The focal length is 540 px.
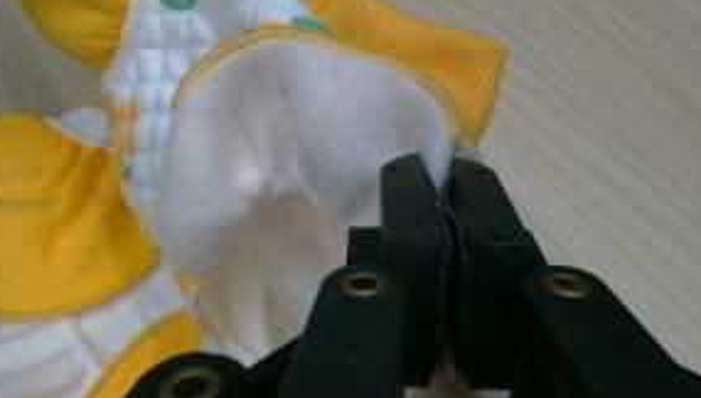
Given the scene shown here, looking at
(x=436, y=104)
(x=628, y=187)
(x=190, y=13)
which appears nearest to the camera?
(x=436, y=104)

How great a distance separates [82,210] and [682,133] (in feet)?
0.91

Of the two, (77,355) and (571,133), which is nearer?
(77,355)

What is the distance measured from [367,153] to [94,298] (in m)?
0.16

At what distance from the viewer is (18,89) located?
258 mm

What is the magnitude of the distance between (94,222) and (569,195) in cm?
20.2

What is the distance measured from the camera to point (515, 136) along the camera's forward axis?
0.25 m

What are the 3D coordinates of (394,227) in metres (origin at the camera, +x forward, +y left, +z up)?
(0.079, -0.007, -0.004)

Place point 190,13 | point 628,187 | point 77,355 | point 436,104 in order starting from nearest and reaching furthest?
point 436,104
point 190,13
point 77,355
point 628,187

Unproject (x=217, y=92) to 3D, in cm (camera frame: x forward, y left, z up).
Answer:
(10.8, 2.6, 2.2)

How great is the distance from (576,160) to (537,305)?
19.8 centimetres

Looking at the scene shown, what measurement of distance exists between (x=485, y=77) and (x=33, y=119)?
0.22 meters

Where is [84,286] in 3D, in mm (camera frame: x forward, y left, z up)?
(213, 101, -33)

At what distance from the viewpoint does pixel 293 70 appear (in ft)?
0.34

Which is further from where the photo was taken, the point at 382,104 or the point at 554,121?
the point at 554,121

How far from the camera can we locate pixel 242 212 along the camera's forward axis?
0.11m

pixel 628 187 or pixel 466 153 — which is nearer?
pixel 466 153

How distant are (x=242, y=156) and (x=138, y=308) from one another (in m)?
0.12

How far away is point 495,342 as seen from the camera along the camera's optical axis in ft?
0.25

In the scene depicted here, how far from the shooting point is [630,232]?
0.23 m

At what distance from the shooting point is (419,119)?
9.6 centimetres

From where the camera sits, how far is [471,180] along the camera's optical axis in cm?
9.1

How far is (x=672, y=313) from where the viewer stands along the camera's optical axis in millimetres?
213
